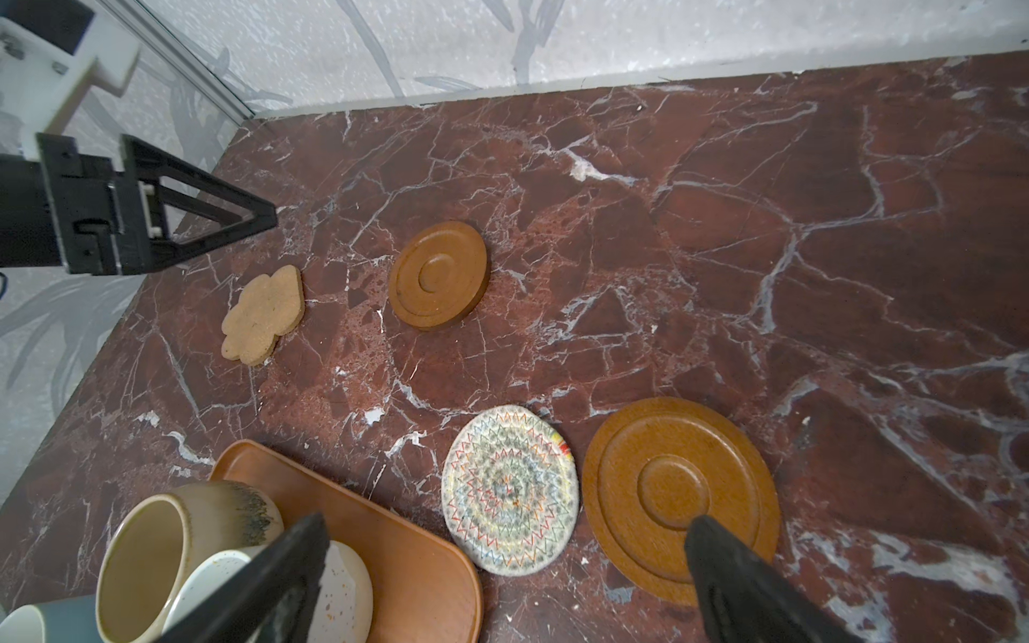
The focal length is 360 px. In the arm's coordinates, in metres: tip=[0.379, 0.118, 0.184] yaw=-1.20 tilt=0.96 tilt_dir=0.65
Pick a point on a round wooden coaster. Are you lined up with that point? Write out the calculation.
Round wooden coaster: at (673, 465)
Spot straight below the gripper: (589, 515)
Offset right in the image ~ 0.055 m
Offset up in the image ~ 0.027 m
Image right, in the arm's axes = (cos(yaw), sin(yaw)) = (cos(-1.20), sin(-1.20)) = (0.362, -0.932)
Image up, in the arm's axes = (-sin(yaw), cos(yaw)) = (0.932, 0.362)
Move = offset right * image right + offset up * image up = 0.055 * (0.362, -0.932) + 0.027 * (0.932, 0.362) = (0.045, -0.041) m
New position = tip + move = (0.379, 0.118) + (0.045, -0.041) = (0.424, 0.077) m
Distance to move = sqrt(0.045**2 + (-0.041)**2) = 0.061 m
Lined up (within 0.02 m)? 0.061 >= 0.02, so no
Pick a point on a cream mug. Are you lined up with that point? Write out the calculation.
Cream mug: at (194, 521)
Spot straight below the gripper: (589, 515)
Offset right in the image ~ -0.258 m
Offset up in the image ~ -0.002 m
Image right, in the arm's axes = (cos(yaw), sin(yaw)) = (cos(-1.20), sin(-1.20)) = (0.362, -0.932)
Image up, in the arm's axes = (-sin(yaw), cos(yaw)) = (0.932, 0.362)
Move = offset right * image right + offset up * image up = -0.258 * (0.362, -0.932) + (-0.002) * (0.932, 0.362) = (-0.095, 0.240) m
New position = tip + move = (0.379, 0.118) + (-0.095, 0.240) = (0.284, 0.358) m
Distance to move = sqrt((-0.095)**2 + 0.240**2) = 0.258 m
Lined up (within 0.02 m)? 0.258 >= 0.02, so no
